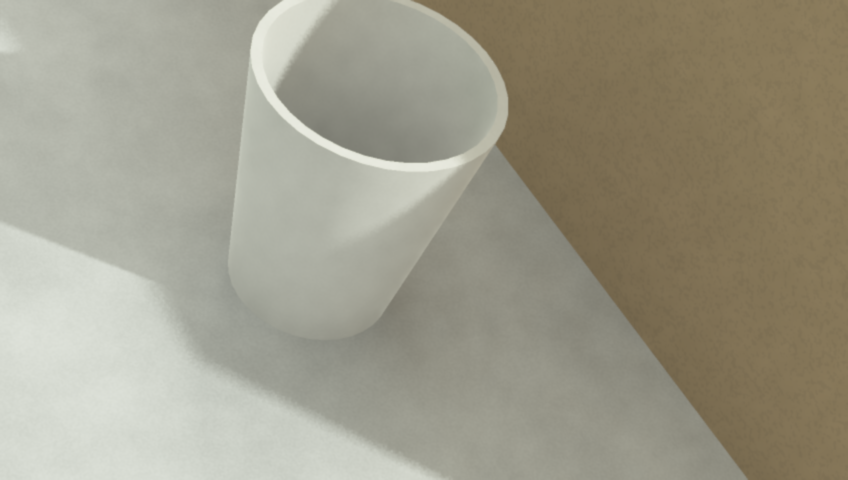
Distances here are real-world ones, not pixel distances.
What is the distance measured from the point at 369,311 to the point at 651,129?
0.10 metres

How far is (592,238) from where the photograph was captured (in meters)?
0.54

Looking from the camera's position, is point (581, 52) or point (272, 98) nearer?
point (272, 98)

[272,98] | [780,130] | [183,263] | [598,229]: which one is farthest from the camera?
[598,229]

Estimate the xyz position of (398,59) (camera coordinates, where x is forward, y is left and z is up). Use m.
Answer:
(0.484, 0.007, 0.052)

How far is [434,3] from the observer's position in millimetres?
584

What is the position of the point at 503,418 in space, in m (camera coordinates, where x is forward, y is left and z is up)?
(0.491, -0.023, -0.052)

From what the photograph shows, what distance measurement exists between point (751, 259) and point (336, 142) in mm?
127

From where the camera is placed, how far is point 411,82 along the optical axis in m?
0.49

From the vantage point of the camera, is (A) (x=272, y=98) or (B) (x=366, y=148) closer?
(A) (x=272, y=98)

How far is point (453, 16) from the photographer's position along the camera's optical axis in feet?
1.89

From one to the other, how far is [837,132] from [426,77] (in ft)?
0.38

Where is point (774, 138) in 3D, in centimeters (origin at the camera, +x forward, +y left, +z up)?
(46.3, -9.6, 2.8)

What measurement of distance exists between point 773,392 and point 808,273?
0.04m

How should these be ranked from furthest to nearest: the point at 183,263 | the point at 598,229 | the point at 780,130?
1. the point at 598,229
2. the point at 183,263
3. the point at 780,130

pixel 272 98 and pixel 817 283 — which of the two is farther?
pixel 817 283

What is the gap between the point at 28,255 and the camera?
18.96 inches

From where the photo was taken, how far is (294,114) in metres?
0.49

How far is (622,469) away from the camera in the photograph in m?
0.49

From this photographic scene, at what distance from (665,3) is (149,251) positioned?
0.549 feet

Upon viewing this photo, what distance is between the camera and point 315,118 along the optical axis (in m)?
0.49

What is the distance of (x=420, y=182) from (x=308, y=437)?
0.08m

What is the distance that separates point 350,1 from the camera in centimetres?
47.1
